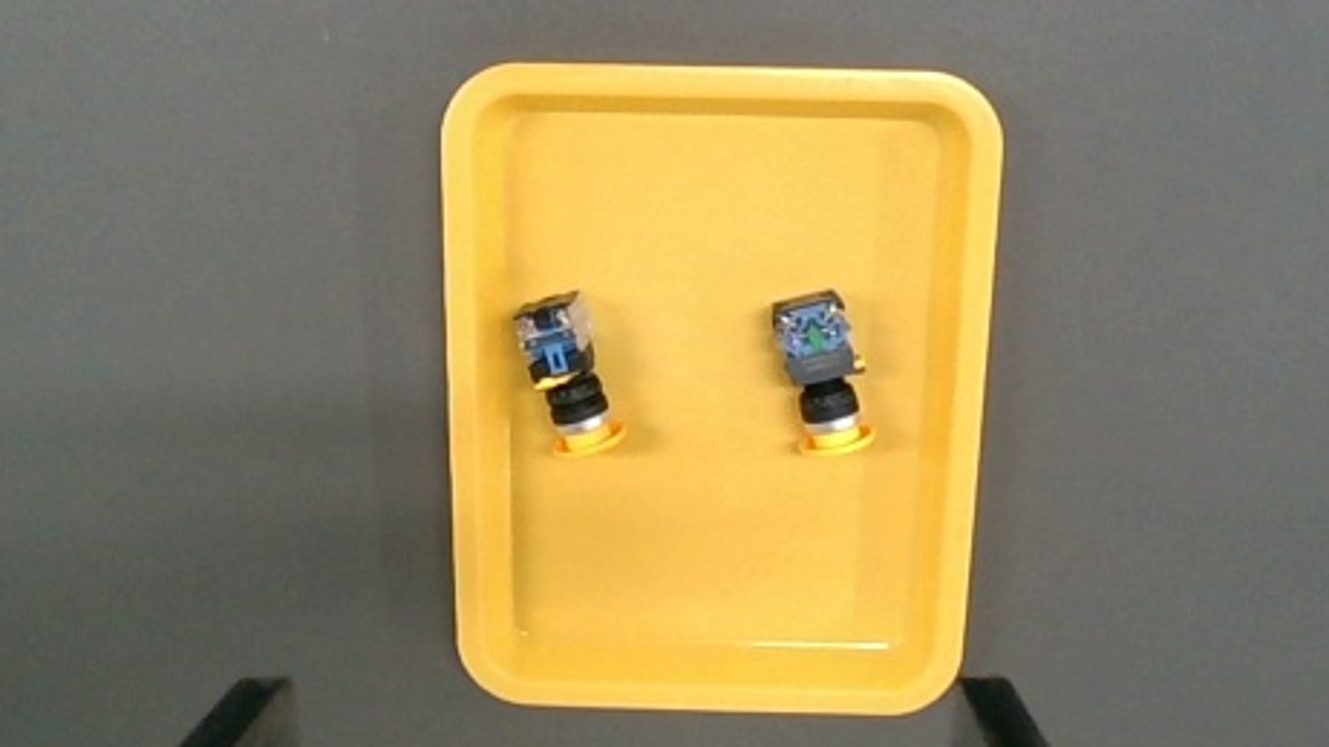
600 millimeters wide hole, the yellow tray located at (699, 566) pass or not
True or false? True
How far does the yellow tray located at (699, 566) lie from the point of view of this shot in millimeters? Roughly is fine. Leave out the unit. 600
